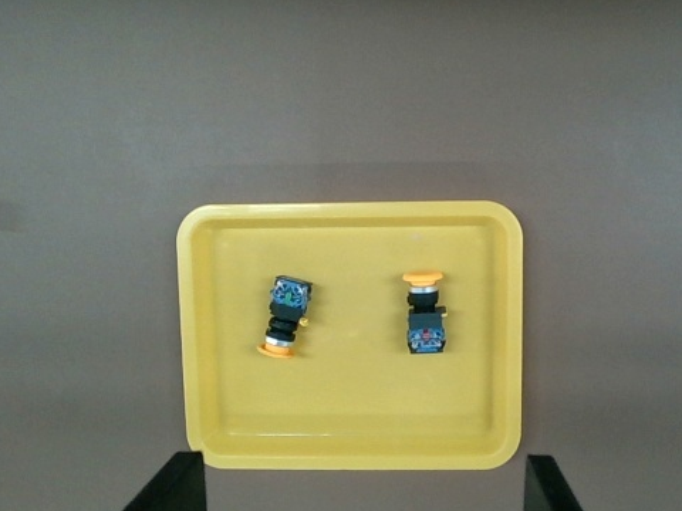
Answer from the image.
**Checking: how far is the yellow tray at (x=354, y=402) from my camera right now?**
Around 56.6 centimetres

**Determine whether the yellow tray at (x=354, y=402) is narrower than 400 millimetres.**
Yes

